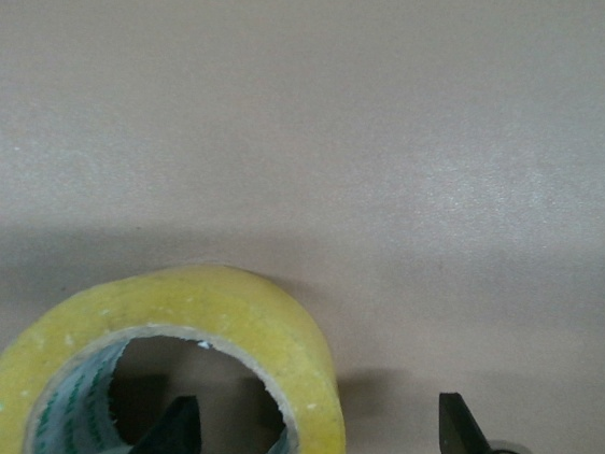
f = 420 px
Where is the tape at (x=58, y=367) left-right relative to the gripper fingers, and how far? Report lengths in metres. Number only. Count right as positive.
-0.071

